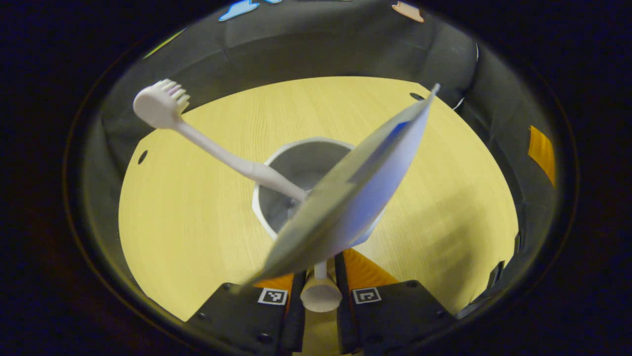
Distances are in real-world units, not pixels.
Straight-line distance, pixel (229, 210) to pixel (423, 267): 28.5 cm.
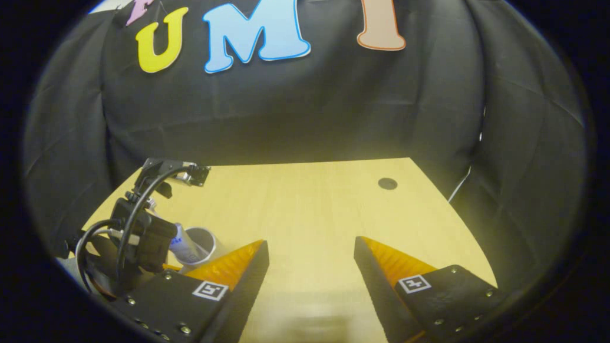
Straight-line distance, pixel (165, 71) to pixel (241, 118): 38.9 cm.
